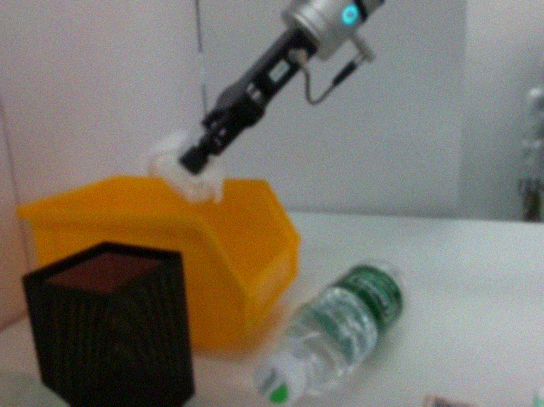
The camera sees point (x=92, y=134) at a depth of 60.7 centimeters.
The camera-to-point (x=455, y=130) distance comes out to 75.4 centimeters.
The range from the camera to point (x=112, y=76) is 63.6 centimeters.
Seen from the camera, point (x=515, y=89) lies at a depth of 227.2 centimeters.
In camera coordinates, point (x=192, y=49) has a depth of 81.6 centimeters.
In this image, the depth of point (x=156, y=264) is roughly 35.6 centimeters.
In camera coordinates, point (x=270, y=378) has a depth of 32.7 centimeters.
